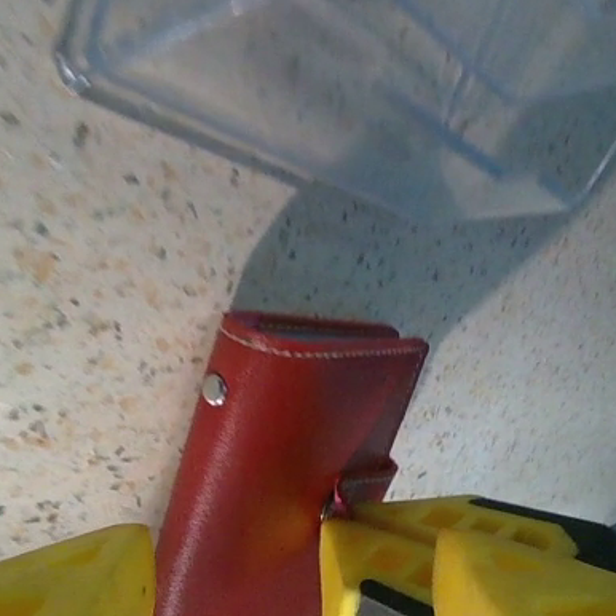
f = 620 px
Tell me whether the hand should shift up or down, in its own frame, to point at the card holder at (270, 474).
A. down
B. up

A.

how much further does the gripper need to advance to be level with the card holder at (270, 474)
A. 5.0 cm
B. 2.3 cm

A.

